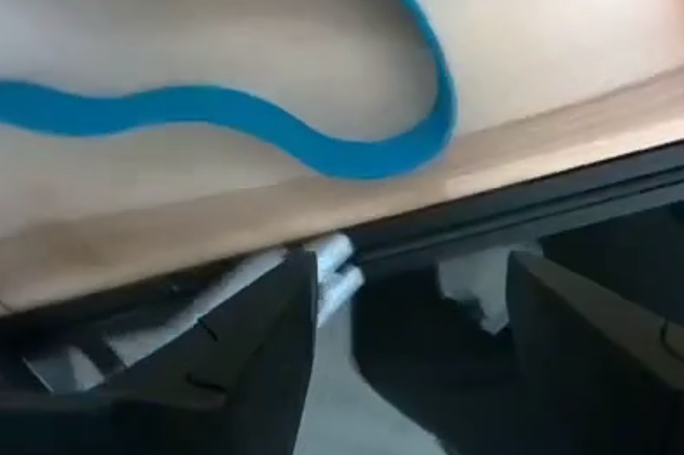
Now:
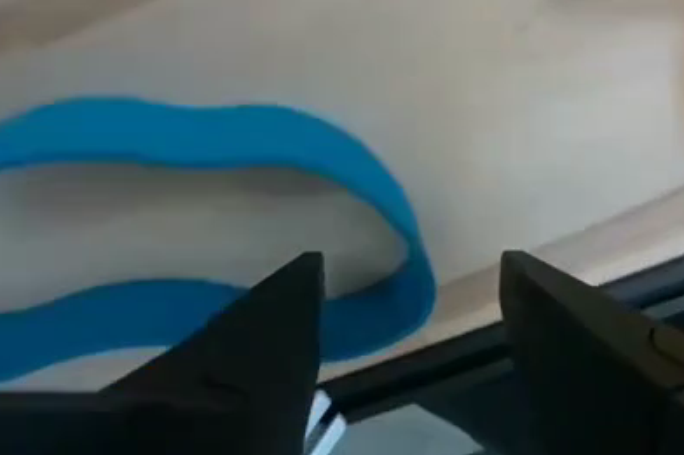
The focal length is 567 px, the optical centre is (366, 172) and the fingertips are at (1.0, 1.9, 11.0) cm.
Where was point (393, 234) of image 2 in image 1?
[428, 76]
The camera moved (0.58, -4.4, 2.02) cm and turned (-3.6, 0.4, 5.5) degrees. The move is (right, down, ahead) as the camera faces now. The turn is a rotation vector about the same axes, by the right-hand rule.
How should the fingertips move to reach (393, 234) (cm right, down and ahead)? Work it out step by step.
In image 1: (428, 76)
Lens distortion: small
With the camera's turn undone = (428, 76) rotated by (3.6, -0.4, -5.5) degrees = (413, 34)
Disparity in y = 34 - 234 = -200 px
Pixels from centre = 34 - 172 = -138 px
Depth = (focal length * move down - pixels from centre * move ahead) / disparity = (567 * (-4.4) - (-138) * 2.02) / (-200) = (-2494.8 - (-278.76)) / (-200) = -2216.04 / (-200) = 11.1 cm
Right of the camera = (x - centre x) * depth / focal length = (393 - 366) * 11.1 / 567 = 0.5 cm
Down from the camera = (y - centre y) * depth / focal length = (234 - 172) * 11.1 / 567 = 1.2 cm
Offset = (right, down, depth) - fingertips = (0.5, 1.2, 11.1) - (1.0, 1.9, 11.0) = (-0.5, -0.7, 0.1) cm
Is that point where the fingertips would close? yes
